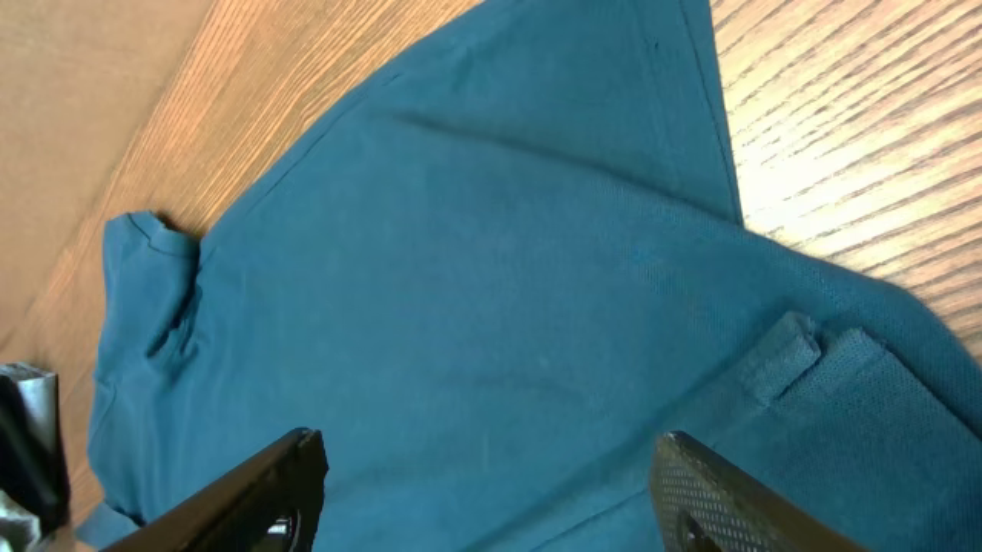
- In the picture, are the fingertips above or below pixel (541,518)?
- above
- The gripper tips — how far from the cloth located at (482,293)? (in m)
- 0.170 m
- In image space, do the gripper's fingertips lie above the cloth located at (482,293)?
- no
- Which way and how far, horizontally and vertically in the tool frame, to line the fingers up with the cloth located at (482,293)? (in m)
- left: 0.003 m, down: 0.047 m
